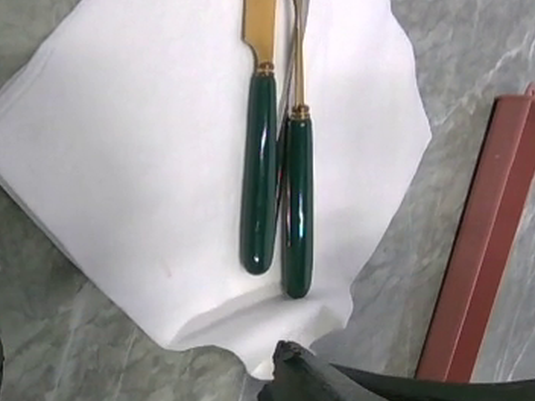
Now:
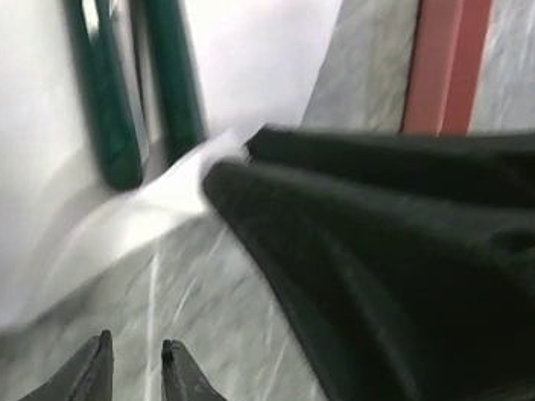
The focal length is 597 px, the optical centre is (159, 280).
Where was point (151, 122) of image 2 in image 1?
[278, 231]
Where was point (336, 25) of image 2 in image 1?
[408, 187]
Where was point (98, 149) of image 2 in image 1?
[247, 242]
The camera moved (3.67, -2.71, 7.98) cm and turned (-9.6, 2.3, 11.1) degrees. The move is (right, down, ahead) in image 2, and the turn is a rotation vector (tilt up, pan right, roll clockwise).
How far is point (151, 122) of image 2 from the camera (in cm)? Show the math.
In image 1: (278, 231)
Lens distortion: small
Corrected for the turn = (278, 231) rotated by (9.6, -2.3, -11.1) degrees = (235, 109)
Disparity in x = 235 − 151 = 84 px
Pixels from centre = 235 − 159 = 76 px
Depth = (focal length × move right − pixels from centre × move ahead) ÷ disparity = (597 × 3.67 − 76 × 7.98) ÷ 84 = (2190.99 − 606.48) ÷ 84 = 1584.51 ÷ 84 = 18.9 cm
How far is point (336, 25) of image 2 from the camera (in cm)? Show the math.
In image 1: (408, 187)
Lens distortion: small
Corrected for the turn = (408, 187) rotated by (9.6, -2.3, -11.1) degrees = (359, 37)
Disparity in x = 359 − 336 = 23 px
Pixels from centre = 359 − 159 = 200 px
Depth = (focal length × move right − pixels from centre × move ahead) ÷ disparity = (597 × 3.67 − 200 × 7.98) ÷ 23 = (2190.99 − 1596) ÷ 23 = 594.99 ÷ 23 = 25.9 cm
